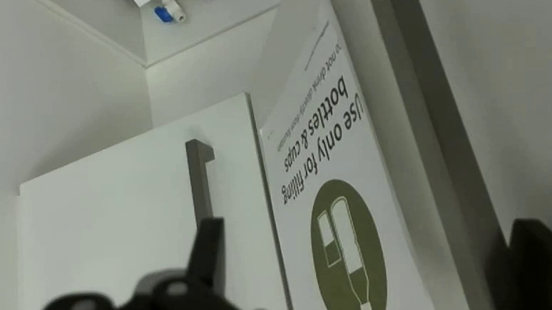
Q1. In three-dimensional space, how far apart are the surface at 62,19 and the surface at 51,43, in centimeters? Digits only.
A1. 6.3

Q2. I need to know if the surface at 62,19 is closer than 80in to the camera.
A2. yes

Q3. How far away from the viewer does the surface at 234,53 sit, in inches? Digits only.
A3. 35.7

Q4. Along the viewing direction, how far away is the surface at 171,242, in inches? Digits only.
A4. 20.5

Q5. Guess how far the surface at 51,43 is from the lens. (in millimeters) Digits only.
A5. 770

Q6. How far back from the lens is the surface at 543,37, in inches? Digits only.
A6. 6.9

